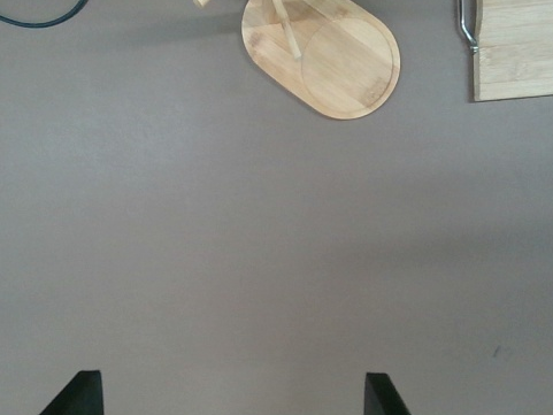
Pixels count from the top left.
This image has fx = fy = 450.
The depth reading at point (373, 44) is 59.1 cm.
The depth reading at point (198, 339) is 64.6 cm.
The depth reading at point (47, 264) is 63.0 cm.
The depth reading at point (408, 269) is 63.7 cm.
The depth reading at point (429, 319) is 64.6 cm.
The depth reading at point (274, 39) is 58.8 cm.
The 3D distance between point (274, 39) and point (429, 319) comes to 44.5 cm.
